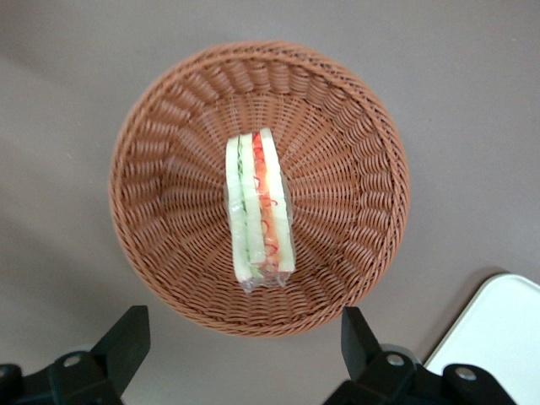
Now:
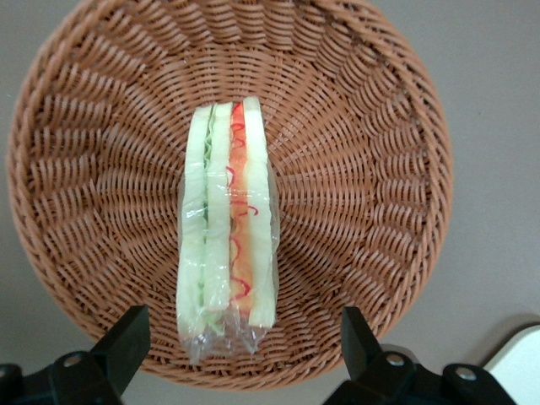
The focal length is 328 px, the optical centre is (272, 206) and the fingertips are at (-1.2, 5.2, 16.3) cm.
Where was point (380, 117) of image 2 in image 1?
[355, 132]
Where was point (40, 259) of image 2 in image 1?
[132, 252]
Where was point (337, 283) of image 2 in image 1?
[340, 254]
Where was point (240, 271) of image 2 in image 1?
[270, 239]
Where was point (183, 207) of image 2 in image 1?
[229, 204]
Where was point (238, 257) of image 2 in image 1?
[267, 231]
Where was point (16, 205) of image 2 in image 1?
[115, 216]
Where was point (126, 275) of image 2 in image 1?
[186, 262]
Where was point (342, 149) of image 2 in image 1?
[331, 157]
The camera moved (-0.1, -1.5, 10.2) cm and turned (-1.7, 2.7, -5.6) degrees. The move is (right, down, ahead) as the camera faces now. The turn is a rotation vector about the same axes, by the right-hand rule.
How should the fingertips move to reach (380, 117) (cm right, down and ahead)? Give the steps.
Same point in image 1: (355, 132)
Lens distortion: small
Corrected for the turn = (355, 132) rotated by (1.7, -2.7, 5.6) degrees = (346, 130)
Disparity in x = 346 - 380 = -34 px
Pixels from centre = 346 - 272 = 74 px
Depth = (focal length * move right - pixels from centre * move ahead) / disparity = (328 * (-0.1) - 74 * 10.2) / (-34) = (-32.8 - 754.8) / (-34) = -787.6 / (-34) = 23.2 cm
Right of the camera = (x - centre x) * depth / focal length = (380 - 272) * 23.2 / 328 = 7.6 cm
Down from the camera = (y - centre y) * depth / focal length = (117 - 206) * 23.2 / 328 = -6.3 cm
Offset = (right, down, depth) - fingertips = (7.6, -6.3, 23.2) - (-1.2, 5.2, 16.3) = (8.8, -11.5, 6.9) cm
Between the fingers? no
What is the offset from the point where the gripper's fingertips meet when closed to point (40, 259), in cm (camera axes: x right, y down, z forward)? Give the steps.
Same point in image 1: (132, 252)
Lens distortion: small
Corrected for the turn = (132, 252) rotated by (1.7, -2.7, 5.6) degrees = (110, 228)
Disparity in x = 110 - 40 = 70 px
Pixels from centre = 110 - 272 = -162 px
Depth = (focal length * move right - pixels from centre * move ahead) / disparity = (328 * (-0.1) - (-162) * 10.2) / 70 = (-32.8 - (-1652.4)) / 70 = 1619.6 / 70 = 23.1 cm
Right of the camera: about -16.5 cm
Down from the camera: about 3.7 cm
Offset = (right, down, depth) - fingertips = (-16.5, 3.7, 23.1) - (-1.2, 5.2, 16.3) = (-15.3, -1.5, 6.8) cm
Between the fingers? no
